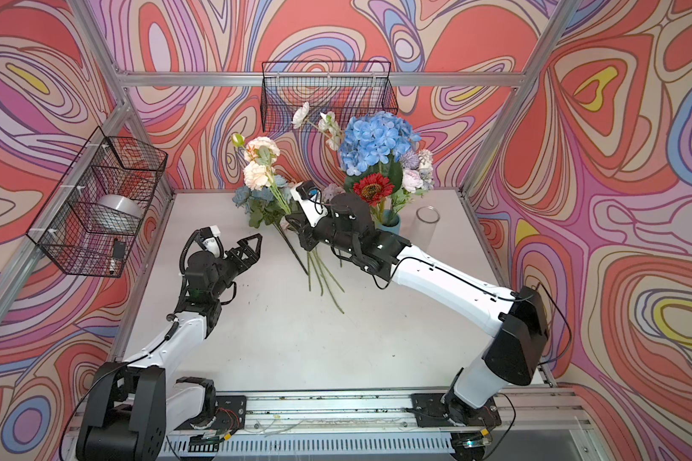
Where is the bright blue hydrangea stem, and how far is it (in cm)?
(372, 137), 67.3 cm
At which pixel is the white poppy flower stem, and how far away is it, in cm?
(326, 125), 80.7 cm
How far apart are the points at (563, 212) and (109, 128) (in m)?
1.243
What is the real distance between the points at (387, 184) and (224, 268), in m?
0.443
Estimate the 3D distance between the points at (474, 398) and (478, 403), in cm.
1.2
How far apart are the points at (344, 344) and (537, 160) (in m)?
0.765
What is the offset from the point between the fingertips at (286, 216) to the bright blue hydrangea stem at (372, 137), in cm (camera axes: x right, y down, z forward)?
18.9, -16.9, -7.0
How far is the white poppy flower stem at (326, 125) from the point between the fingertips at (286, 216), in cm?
26.6
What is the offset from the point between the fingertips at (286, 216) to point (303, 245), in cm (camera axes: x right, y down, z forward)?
4.0, 6.4, -6.8
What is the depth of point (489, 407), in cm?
74.8
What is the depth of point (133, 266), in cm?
101.8
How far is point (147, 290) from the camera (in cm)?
96.1
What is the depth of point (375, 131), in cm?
67.0
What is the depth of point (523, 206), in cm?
95.8
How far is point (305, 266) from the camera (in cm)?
101.4
